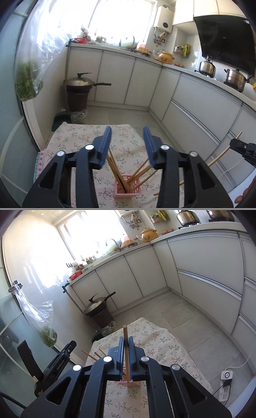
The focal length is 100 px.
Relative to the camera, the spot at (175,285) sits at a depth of 1.052 m.
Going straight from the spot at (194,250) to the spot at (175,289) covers 0.714 m.
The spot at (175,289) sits 1.123 m from the camera.
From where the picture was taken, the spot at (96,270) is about 1.102 m away.
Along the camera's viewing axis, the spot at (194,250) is 0.435 m out.
